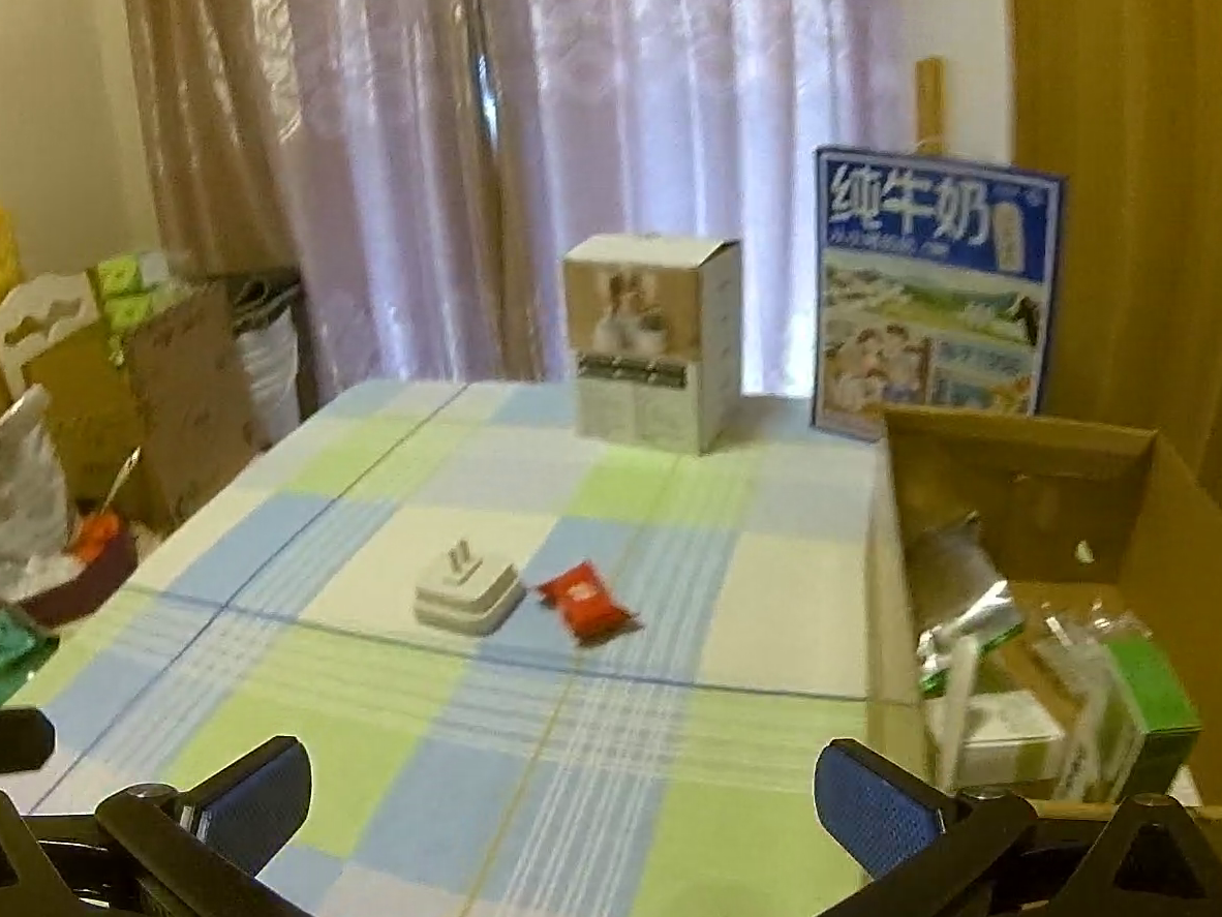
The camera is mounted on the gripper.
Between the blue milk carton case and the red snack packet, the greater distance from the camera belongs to the blue milk carton case.
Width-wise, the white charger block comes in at 6.5 cm.
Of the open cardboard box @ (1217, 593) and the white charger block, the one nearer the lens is the open cardboard box.
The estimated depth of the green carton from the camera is 24.4 cm.
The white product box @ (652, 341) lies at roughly 65.8 cm from the camera.
